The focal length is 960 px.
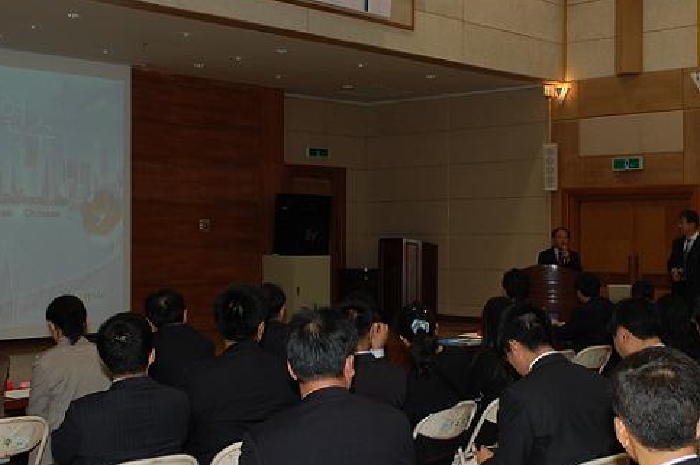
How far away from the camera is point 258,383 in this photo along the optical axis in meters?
3.75

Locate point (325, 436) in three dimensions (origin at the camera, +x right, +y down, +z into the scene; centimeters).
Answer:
(-6, 52, 249)

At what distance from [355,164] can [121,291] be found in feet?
13.6

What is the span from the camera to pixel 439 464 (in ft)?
13.6

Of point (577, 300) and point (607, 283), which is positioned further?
point (607, 283)

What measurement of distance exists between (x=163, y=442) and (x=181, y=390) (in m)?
0.43

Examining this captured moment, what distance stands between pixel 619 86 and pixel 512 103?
58.9 inches

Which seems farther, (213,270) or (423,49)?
(213,270)

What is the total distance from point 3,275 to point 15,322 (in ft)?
1.62

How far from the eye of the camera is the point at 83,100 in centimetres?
1054

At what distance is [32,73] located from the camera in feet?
33.0

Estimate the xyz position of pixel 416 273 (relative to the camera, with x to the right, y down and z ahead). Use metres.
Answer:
(0.88, 0.53, 12.60)

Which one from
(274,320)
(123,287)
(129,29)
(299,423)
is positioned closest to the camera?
(299,423)

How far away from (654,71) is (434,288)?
4033 mm

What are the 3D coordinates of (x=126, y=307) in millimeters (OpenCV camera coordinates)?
(-2442, 831, 10947)

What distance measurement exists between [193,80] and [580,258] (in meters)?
5.14

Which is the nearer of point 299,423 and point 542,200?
point 299,423

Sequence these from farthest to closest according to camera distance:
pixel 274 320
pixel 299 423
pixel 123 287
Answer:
pixel 123 287, pixel 274 320, pixel 299 423

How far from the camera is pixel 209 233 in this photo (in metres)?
12.0

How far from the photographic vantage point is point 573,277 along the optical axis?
30.9ft

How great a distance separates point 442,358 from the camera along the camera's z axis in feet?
14.4

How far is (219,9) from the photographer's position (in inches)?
321

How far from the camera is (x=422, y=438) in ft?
13.3
